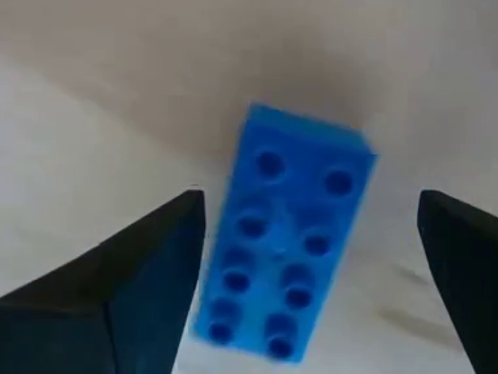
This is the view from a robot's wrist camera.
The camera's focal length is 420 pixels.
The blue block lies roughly 13 mm from the fingertips.
